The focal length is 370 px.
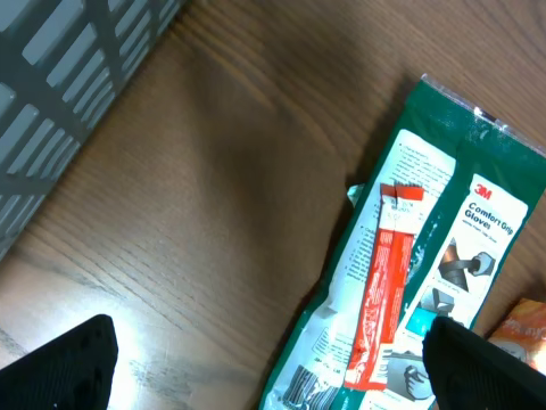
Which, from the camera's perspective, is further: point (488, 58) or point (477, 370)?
point (488, 58)

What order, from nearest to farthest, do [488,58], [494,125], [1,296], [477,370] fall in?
[477,370]
[1,296]
[494,125]
[488,58]

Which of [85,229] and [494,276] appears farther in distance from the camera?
[494,276]

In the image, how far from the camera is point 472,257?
11.21 inches

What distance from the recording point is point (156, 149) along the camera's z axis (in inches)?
10.67

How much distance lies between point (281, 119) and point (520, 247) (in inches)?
9.91

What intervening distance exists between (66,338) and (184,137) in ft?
0.703

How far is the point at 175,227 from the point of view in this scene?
272mm

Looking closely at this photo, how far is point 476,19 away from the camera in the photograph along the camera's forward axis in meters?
0.342

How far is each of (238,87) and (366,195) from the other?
0.129 m

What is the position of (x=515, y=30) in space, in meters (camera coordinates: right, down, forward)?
(0.231, -0.167, 0.352)

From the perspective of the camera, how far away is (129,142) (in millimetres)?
267

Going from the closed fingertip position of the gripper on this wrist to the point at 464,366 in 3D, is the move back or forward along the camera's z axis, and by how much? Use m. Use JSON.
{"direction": "back", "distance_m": 0.018}

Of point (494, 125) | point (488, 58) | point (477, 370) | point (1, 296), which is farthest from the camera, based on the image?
point (488, 58)

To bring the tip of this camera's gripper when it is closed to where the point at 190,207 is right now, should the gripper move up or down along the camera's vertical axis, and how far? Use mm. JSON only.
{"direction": "up", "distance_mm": 32}

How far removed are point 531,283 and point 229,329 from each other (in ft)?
0.926

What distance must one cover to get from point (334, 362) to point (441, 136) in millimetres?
186

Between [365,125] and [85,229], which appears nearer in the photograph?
[85,229]

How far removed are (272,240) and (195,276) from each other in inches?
2.53

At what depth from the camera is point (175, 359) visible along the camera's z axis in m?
0.269

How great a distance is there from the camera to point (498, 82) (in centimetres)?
34.5

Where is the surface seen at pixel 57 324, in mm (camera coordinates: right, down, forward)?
(-149, 82, 251)

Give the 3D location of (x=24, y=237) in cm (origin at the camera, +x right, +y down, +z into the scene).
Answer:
(-17.0, 2.2, 24.8)

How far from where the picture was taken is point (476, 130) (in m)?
0.279

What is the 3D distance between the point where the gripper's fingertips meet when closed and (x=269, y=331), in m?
0.201

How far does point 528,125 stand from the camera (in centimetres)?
35.0

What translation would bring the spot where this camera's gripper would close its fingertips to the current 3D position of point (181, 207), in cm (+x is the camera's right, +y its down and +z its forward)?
(-6.6, -3.2, 17.8)
